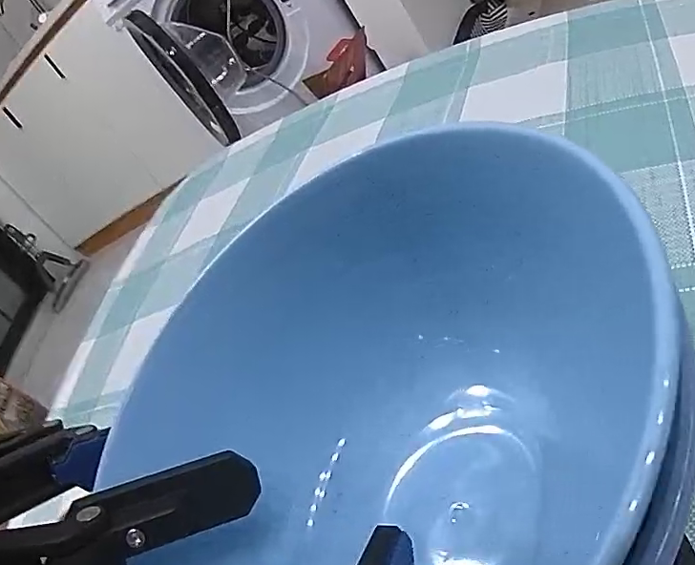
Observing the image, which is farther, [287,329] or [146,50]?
[146,50]

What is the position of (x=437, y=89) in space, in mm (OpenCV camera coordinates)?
(63, -156, 451)

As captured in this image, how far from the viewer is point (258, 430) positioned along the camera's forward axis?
19.1 cm

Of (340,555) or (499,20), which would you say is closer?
(340,555)

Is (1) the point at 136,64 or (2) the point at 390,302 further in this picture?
(1) the point at 136,64

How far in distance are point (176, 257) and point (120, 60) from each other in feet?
4.90

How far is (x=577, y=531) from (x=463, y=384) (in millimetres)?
63

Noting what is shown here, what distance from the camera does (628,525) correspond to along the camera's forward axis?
0.06 metres

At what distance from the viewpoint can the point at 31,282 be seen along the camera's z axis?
2.39m

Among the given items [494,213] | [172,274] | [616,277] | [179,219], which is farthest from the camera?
[179,219]

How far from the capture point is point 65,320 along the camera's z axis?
89.81 inches

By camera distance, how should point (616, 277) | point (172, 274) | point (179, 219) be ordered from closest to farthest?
point (616, 277)
point (172, 274)
point (179, 219)

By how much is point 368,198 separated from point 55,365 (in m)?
2.17

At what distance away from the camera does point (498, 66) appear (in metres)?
0.42

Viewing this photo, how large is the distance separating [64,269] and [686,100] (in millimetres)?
2683

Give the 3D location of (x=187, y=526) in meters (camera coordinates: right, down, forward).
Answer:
(-0.046, 0.060, 0.142)

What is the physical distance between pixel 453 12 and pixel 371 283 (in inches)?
64.04

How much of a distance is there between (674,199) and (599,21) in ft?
0.79

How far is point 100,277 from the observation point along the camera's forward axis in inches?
89.99

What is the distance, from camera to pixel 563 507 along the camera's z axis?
0.429ft

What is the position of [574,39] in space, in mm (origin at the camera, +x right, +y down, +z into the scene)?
(156, -192, 397)

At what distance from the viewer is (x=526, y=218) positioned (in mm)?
146

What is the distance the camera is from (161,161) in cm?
203.3
